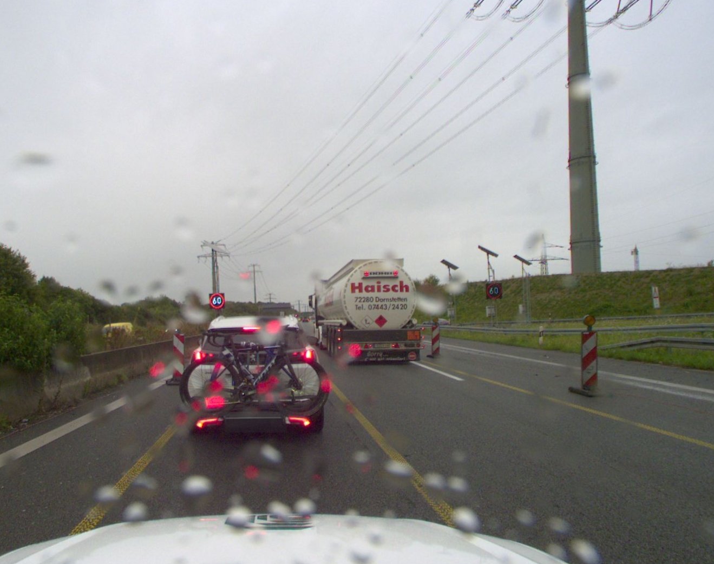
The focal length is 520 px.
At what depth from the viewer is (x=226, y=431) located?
5437 mm

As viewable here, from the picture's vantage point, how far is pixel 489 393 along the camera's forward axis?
10511 millimetres

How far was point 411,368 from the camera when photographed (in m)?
15.6

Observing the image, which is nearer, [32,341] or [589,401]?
[32,341]

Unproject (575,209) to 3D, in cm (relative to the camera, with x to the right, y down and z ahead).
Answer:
(3014, -1000, 8384)

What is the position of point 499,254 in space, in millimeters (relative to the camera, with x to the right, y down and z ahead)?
(9487, -1792, 39744)

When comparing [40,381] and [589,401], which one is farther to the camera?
[589,401]

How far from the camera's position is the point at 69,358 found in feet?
29.4

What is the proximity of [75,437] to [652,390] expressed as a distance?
1039 cm

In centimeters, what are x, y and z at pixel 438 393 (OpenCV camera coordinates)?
(147, 217, 1057)

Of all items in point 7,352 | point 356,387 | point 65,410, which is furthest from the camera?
point 356,387

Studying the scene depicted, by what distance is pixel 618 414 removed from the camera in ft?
28.1

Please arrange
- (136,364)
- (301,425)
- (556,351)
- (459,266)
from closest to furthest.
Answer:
(301,425) < (136,364) < (556,351) < (459,266)

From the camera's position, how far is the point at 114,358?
11701 mm

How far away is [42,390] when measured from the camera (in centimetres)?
798

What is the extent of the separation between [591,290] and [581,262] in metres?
18.4

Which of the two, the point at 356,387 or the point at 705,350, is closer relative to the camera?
the point at 356,387

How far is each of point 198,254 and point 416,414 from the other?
22.0 feet

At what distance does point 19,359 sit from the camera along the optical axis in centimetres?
712

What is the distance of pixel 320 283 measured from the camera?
1112 inches

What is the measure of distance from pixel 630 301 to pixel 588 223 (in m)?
24.5

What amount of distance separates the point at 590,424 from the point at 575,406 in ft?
4.91

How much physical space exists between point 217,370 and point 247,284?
1.03 m
